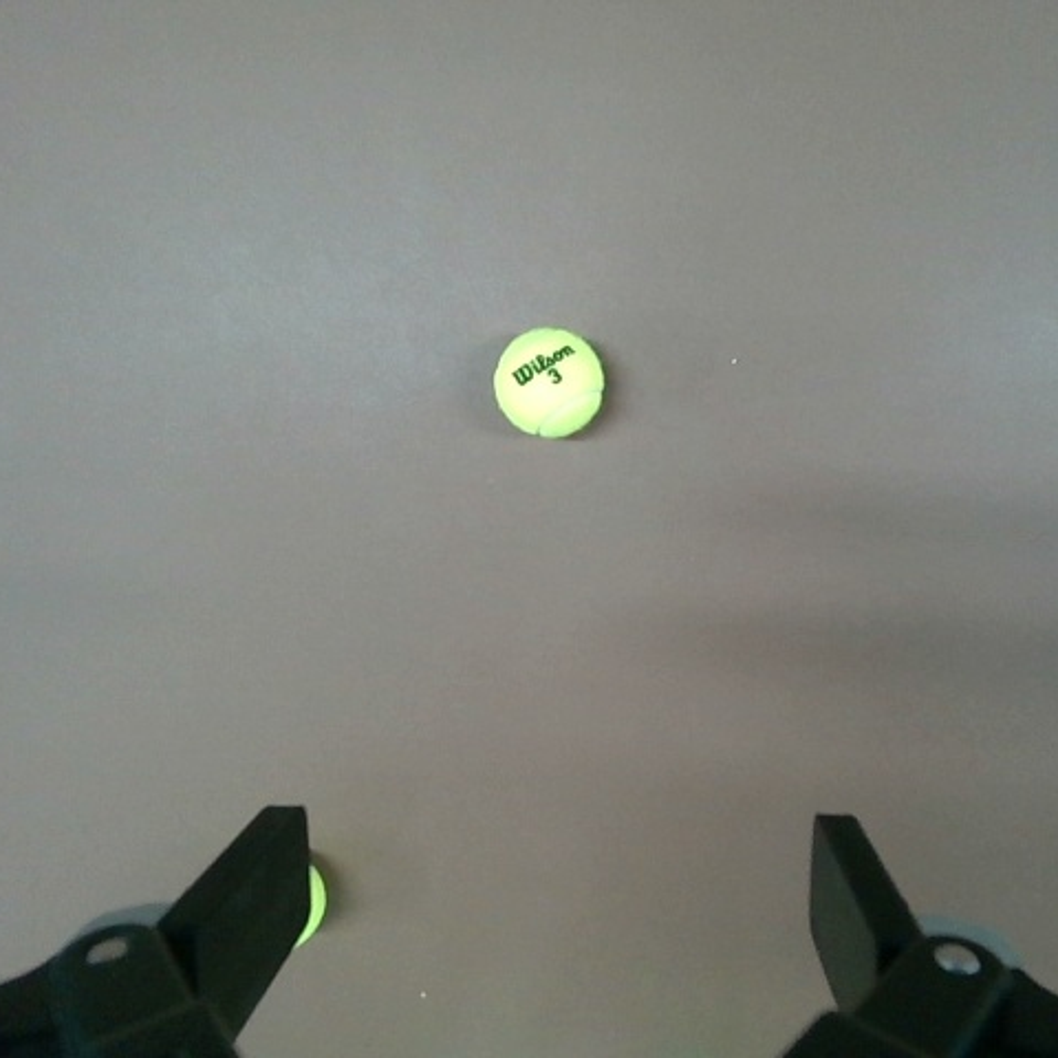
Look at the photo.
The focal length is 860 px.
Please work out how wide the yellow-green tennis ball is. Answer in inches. 2.7 in.
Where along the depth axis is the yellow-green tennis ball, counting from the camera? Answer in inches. 20.4 in.
